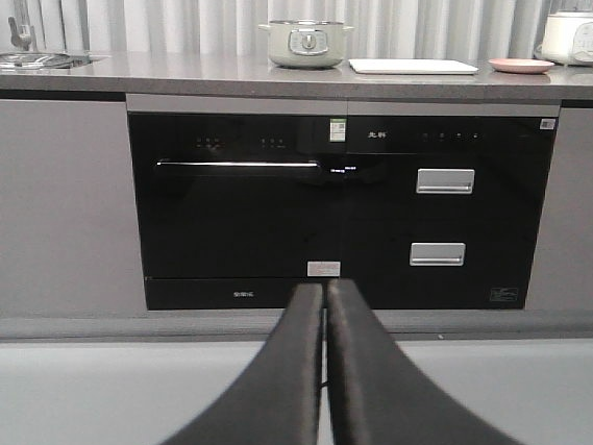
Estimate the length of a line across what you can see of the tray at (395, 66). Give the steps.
Real span ≈ 39.4 cm
Endpoints: (349, 66), (477, 68)
Span in the image = √((477 - 349)² + (68 - 66)²) = 128 px
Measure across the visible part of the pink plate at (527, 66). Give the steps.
Real span ≈ 17.6 cm
Endpoints: (493, 66), (552, 66)
Span in the image = 552 - 493 = 59 px
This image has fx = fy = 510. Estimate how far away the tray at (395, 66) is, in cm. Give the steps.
Distance from the camera = focal length · real span / span in the image = 510 · 39.4 / 128 = 157.0 cm
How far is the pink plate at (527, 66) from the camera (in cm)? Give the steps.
Distance from the camera = focal length · real span / span in the image = 510 · 17.6 / 59 = 152.1 cm
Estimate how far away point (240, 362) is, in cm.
155.0
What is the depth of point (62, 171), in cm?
141.8
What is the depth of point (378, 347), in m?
0.087
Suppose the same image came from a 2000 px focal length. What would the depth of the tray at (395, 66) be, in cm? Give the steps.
Distance from the camera = focal length · real span / span in the image = 2000 · 39.4 / 128 = 615.6 cm
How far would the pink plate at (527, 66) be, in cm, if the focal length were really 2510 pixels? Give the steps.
Distance from the camera = focal length · real span / span in the image = 2510 · 17.6 / 59 = 748.7 cm
